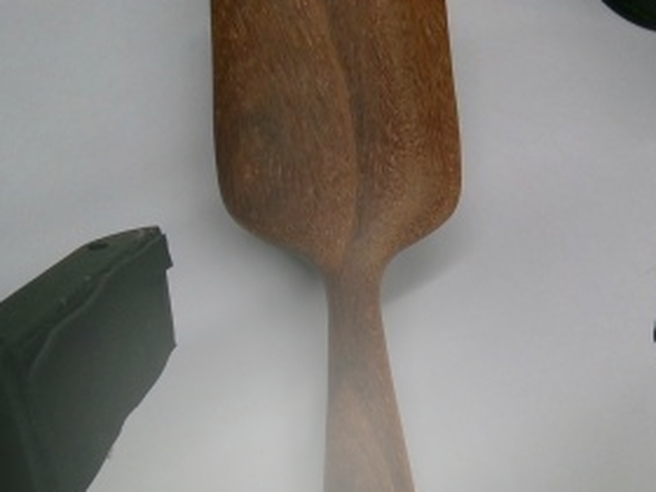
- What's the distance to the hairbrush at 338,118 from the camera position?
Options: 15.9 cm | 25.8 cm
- 15.9 cm
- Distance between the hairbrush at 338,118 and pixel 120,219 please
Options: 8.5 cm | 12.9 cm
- 8.5 cm
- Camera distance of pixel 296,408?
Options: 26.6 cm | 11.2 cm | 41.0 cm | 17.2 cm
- 17.2 cm
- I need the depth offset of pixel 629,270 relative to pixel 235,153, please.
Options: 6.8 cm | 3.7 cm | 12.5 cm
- 3.7 cm
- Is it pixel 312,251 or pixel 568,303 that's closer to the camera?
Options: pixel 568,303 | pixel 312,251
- pixel 312,251
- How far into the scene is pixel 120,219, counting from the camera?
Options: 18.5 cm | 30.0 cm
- 18.5 cm
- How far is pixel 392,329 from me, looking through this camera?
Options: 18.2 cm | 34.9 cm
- 18.2 cm
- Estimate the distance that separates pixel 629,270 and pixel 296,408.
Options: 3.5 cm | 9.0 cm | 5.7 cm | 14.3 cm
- 14.3 cm
